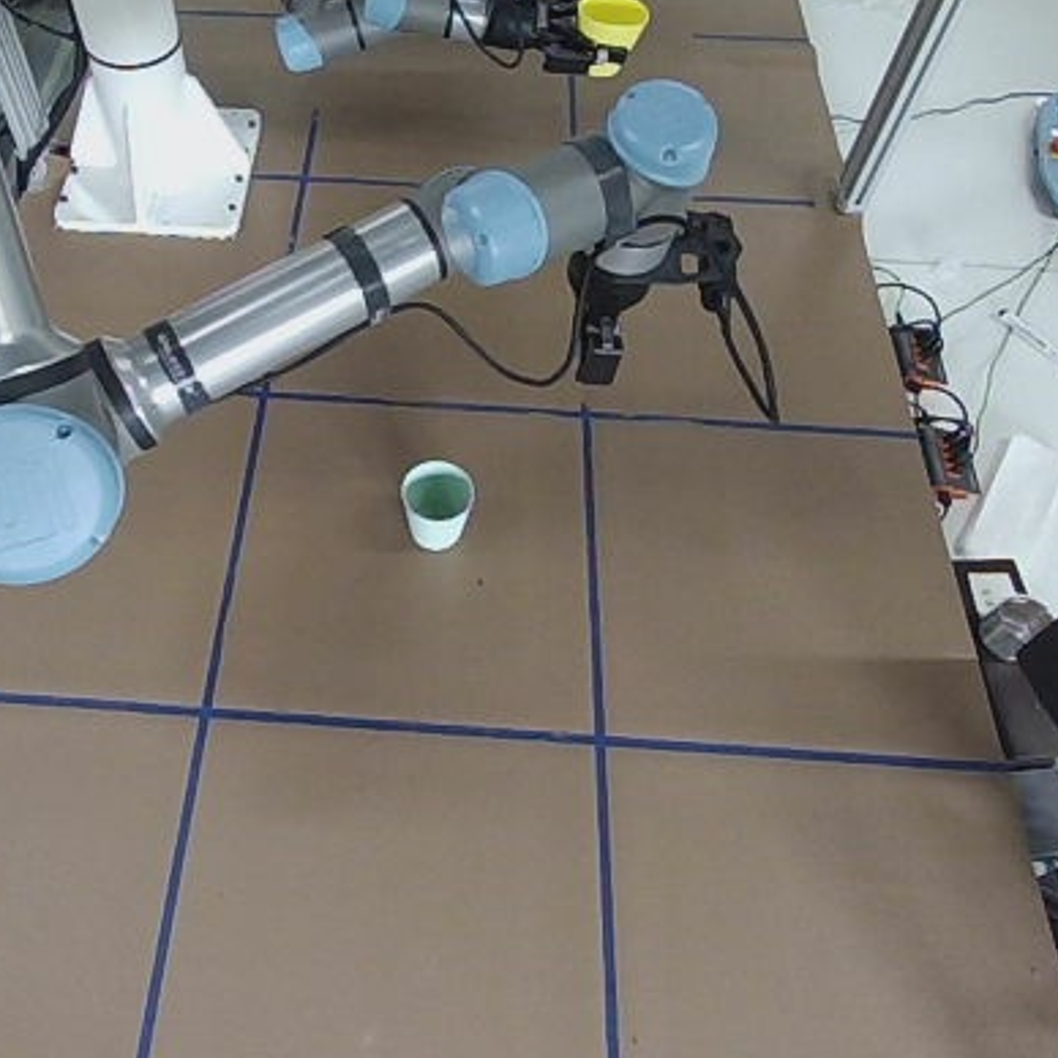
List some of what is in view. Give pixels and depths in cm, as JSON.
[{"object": "metal cup", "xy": [1013, 620], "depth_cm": 109.8}, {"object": "orange black connector block", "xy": [944, 426], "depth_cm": 129.5}]
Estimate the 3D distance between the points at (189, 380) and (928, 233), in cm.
129.2
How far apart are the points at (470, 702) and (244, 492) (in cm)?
35.7
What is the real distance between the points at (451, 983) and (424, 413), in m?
0.62
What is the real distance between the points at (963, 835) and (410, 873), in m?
0.53
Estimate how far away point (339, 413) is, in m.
1.24
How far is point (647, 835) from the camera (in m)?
0.95
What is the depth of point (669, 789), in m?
0.98
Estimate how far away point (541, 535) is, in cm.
114.1
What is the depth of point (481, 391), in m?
1.26
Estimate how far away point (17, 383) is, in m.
0.60
